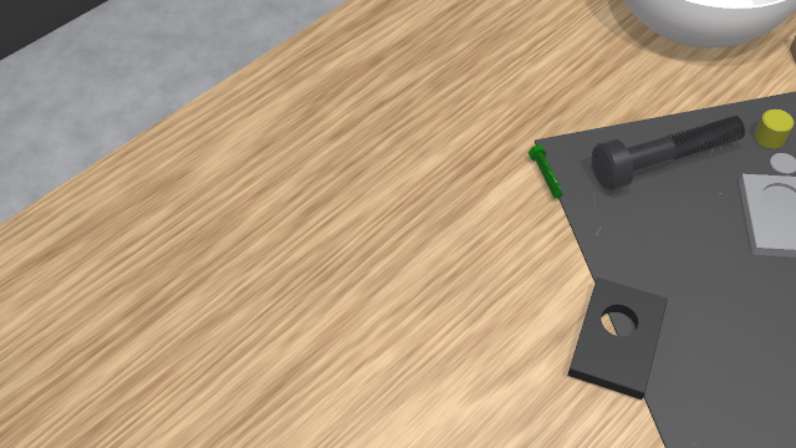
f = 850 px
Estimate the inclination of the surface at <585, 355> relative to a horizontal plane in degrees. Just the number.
0

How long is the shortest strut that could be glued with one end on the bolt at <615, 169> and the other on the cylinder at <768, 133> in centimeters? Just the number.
1.9

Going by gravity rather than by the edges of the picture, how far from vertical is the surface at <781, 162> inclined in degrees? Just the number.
90

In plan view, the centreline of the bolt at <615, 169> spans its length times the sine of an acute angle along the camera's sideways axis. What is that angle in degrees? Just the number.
72

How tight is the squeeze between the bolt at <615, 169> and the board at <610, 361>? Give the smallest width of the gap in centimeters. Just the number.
8.0

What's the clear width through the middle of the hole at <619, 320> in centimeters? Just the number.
2.5

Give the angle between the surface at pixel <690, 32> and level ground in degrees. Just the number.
70

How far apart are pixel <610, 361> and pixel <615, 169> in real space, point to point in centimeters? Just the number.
15.1

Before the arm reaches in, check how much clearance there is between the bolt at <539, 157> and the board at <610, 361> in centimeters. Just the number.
7.9

